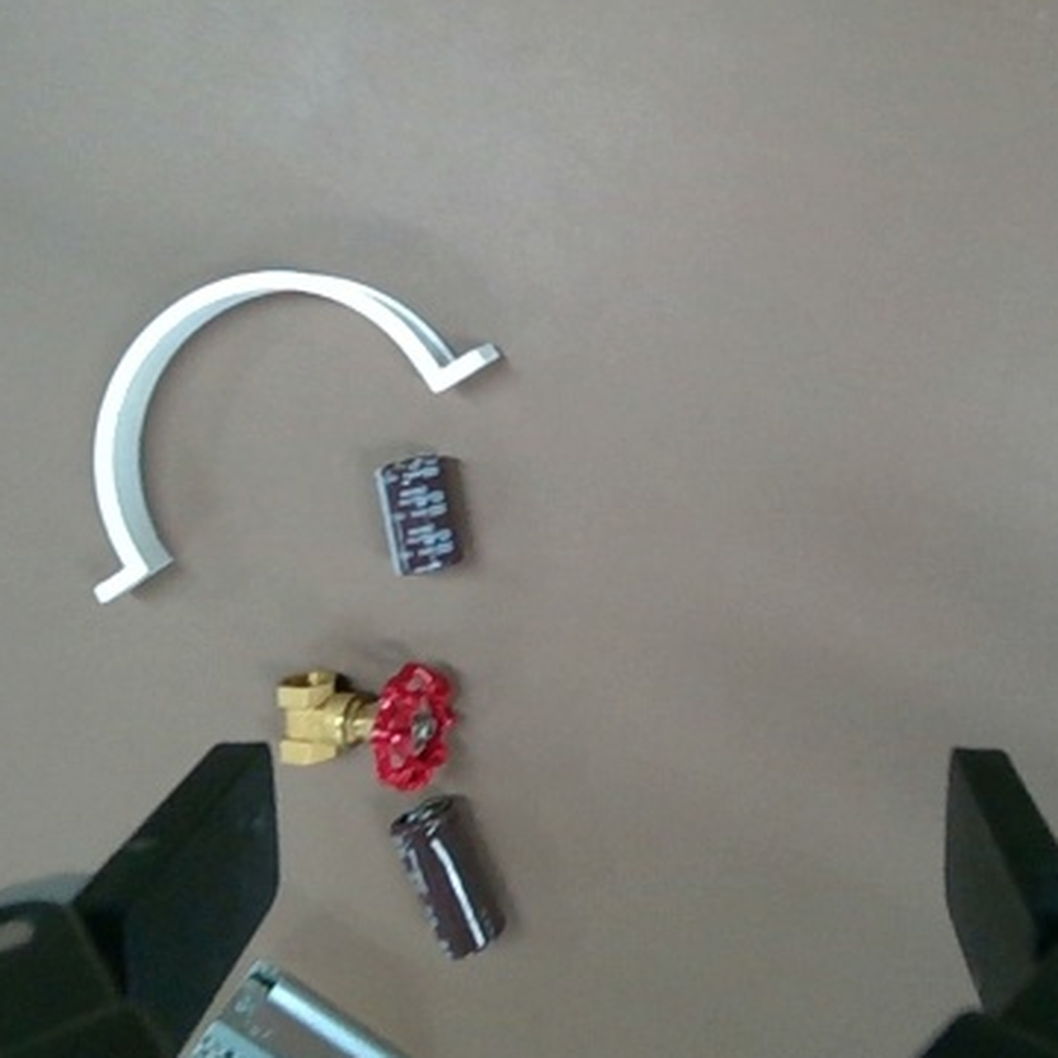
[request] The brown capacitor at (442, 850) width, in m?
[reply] 0.031 m.
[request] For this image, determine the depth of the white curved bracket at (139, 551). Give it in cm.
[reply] 48.7 cm.
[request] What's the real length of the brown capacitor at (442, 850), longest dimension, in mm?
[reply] 67 mm.
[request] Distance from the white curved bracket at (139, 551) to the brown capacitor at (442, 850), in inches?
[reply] 7.2 in.
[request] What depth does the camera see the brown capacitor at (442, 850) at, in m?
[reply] 0.488 m.
